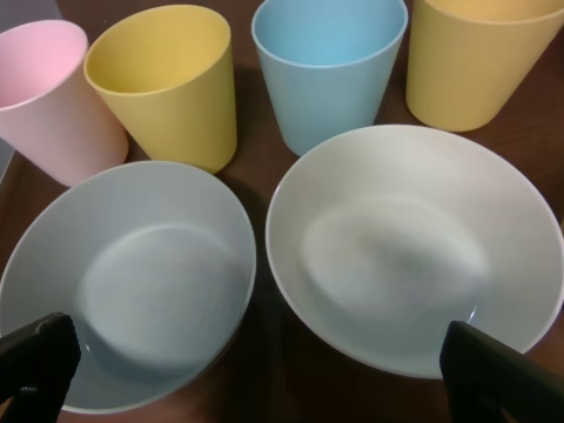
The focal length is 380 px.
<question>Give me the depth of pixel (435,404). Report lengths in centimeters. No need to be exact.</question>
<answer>17</answer>
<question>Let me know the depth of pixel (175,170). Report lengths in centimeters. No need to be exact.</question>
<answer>20</answer>
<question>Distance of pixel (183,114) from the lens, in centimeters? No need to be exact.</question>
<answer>19</answer>
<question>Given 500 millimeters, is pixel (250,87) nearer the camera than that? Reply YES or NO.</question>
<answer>YES</answer>
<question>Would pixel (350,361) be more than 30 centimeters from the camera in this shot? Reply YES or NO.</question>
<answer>NO</answer>
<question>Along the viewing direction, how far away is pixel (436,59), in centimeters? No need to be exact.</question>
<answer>21</answer>
